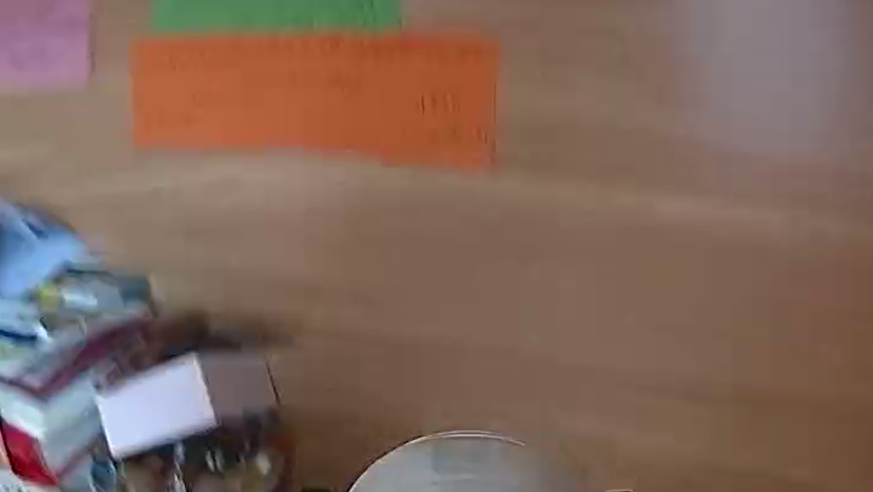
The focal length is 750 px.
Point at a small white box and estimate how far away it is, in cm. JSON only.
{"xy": [188, 395], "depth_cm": 34.3}
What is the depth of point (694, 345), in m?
0.344
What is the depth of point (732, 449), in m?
0.357
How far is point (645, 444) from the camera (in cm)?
36.9
